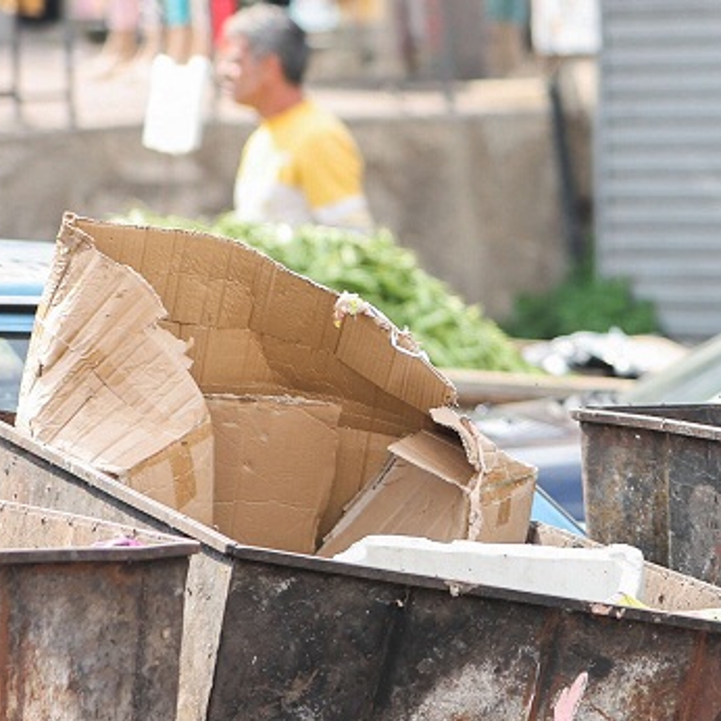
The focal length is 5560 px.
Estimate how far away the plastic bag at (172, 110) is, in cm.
1946.9
